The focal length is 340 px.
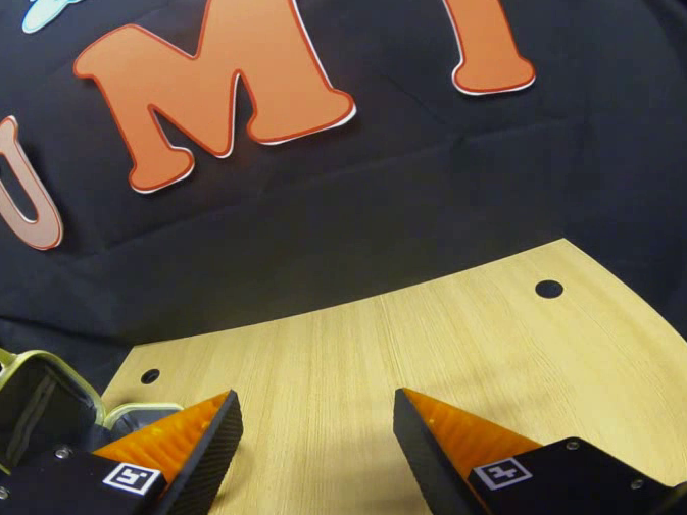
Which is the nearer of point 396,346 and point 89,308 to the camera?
point 396,346

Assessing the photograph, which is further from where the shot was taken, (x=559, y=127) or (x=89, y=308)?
(x=89, y=308)

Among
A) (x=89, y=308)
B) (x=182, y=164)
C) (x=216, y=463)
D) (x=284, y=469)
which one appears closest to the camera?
(x=216, y=463)

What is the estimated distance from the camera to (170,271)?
1.836 feet

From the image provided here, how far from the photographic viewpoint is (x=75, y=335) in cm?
63.8

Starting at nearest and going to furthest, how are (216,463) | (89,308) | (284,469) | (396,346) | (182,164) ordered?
(216,463) → (284,469) → (182,164) → (396,346) → (89,308)

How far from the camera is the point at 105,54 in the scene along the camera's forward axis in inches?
11.62

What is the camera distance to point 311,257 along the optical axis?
0.574 metres

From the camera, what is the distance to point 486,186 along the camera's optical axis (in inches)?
20.11

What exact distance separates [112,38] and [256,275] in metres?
0.539

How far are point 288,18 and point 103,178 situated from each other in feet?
1.331

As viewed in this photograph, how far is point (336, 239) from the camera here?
554 mm

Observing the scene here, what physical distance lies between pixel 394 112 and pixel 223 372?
60.5 centimetres

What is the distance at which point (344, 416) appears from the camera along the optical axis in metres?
0.431

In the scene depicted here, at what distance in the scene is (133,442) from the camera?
0.084m

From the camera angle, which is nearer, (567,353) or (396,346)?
(567,353)

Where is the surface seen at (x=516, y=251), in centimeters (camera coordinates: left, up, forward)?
(-35.8, 1.4, 61.2)

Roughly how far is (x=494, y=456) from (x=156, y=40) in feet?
1.862

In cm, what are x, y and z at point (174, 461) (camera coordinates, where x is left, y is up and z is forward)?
(5.4, -7.9, 7.9)

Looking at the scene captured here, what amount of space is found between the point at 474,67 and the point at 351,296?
0.515 metres

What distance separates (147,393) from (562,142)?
100.5cm

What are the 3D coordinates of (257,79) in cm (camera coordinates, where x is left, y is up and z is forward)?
(10.8, 27.4, 37.1)

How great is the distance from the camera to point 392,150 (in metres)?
0.461
